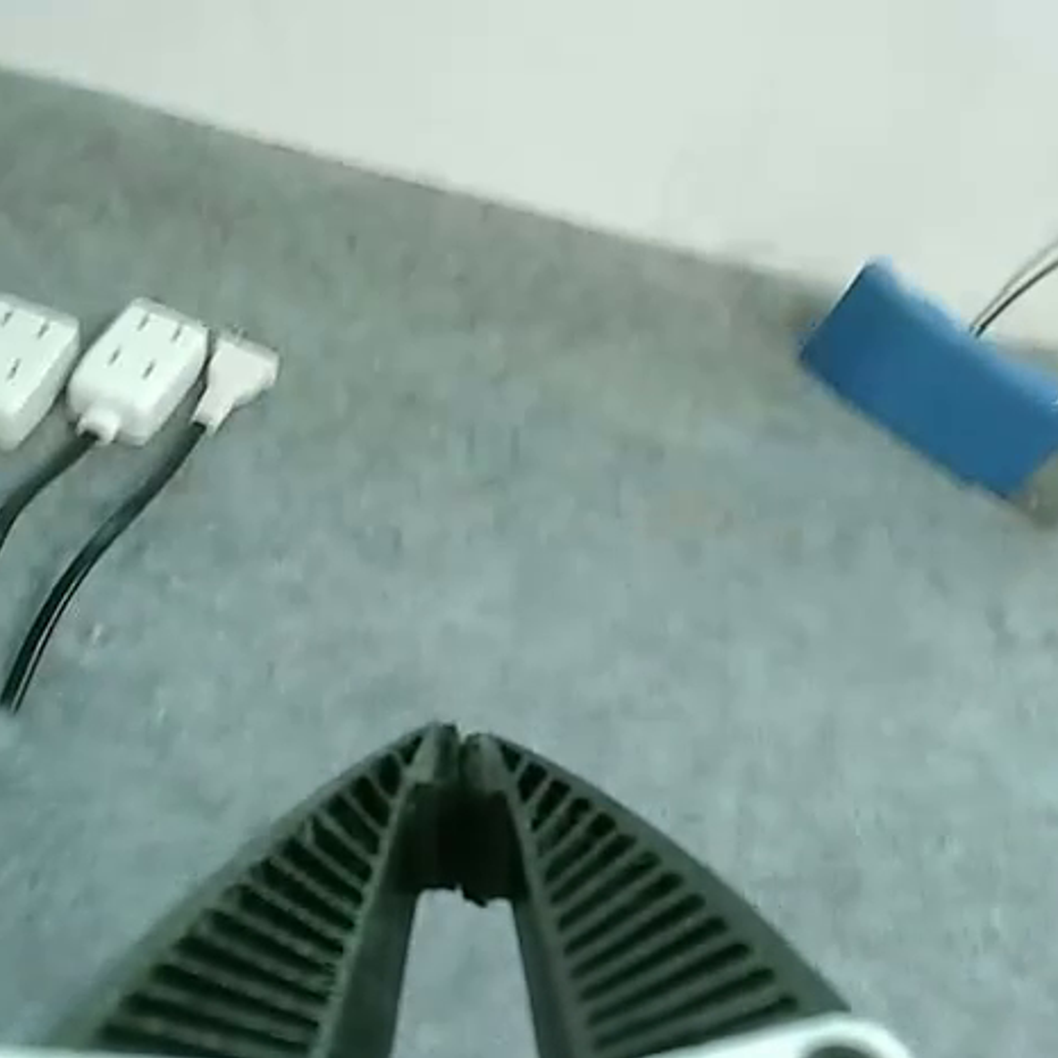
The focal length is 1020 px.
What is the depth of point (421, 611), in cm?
33.7
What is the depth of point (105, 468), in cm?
32.6
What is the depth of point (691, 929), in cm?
9.0
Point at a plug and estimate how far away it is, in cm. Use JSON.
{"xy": [234, 362], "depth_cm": 36.7}
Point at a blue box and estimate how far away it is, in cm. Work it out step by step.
Location: (963, 405)
Edges: (936, 464), (1001, 350)
Apparent size = √((1001 − 936)² + (464 − 350)²) = 131 px
True size ≈ 6.0 cm
Depth = focal length × true size / apparent size = 1020 × 6.0 / 131 = 46.7 cm
